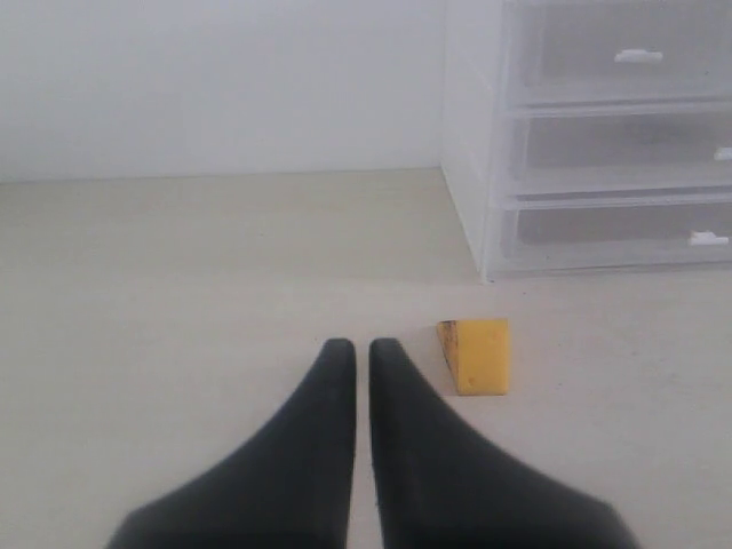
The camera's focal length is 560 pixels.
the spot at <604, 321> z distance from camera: 42.8 cm
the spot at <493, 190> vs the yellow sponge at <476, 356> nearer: the yellow sponge at <476, 356>
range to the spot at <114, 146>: 67.6 cm
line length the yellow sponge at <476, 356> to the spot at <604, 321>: 13.1 cm
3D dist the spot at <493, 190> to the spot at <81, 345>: 33.6 cm
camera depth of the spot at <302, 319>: 44.4 cm
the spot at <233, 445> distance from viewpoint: 34.2 cm
